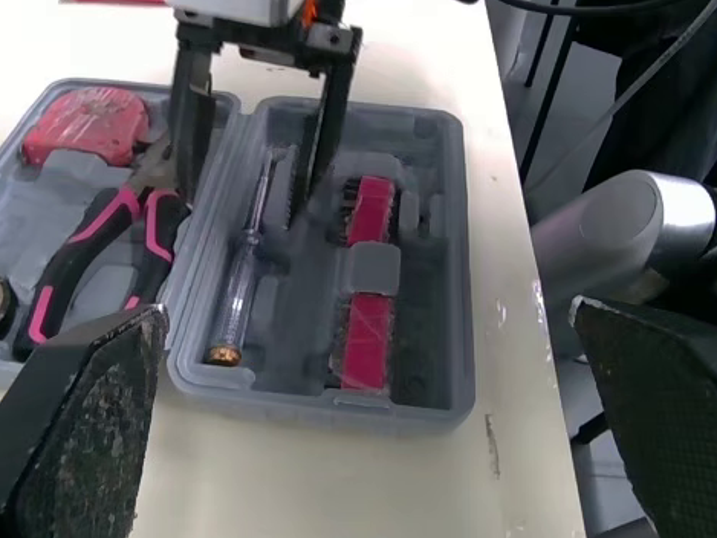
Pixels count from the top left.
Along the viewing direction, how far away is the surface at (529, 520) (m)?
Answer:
0.217 m
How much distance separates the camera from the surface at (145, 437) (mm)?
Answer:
89 mm
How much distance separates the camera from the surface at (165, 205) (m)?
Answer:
0.273 m
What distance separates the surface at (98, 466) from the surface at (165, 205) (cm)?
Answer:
21.8 cm
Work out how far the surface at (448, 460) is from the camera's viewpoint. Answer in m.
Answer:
0.227 m
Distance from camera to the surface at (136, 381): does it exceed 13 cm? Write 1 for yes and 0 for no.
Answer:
0
